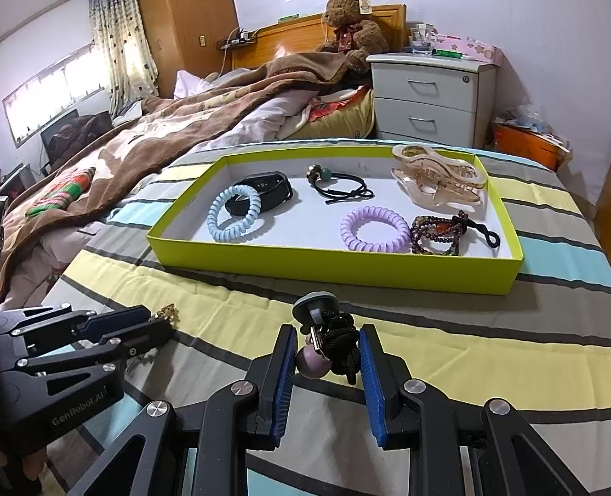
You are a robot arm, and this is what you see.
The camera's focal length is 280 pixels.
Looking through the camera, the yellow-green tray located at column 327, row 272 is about 176 mm away.
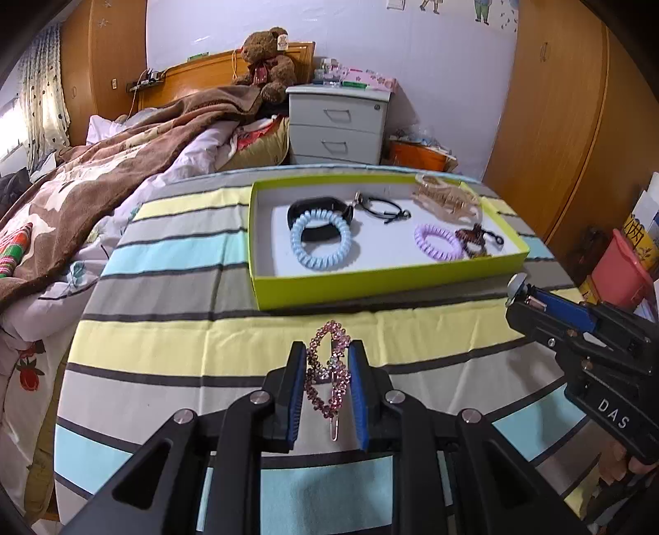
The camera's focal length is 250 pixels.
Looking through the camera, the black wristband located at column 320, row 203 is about 252 mm away.
